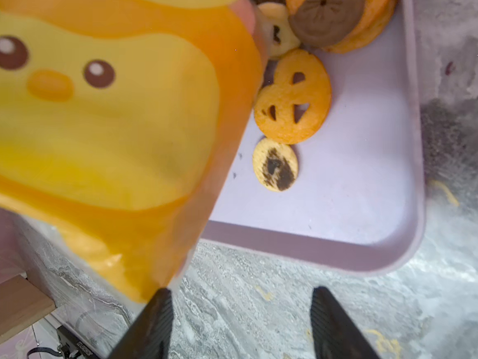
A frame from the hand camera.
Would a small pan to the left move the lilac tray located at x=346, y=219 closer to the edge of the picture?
Yes
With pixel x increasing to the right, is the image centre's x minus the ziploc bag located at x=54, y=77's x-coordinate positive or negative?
Positive
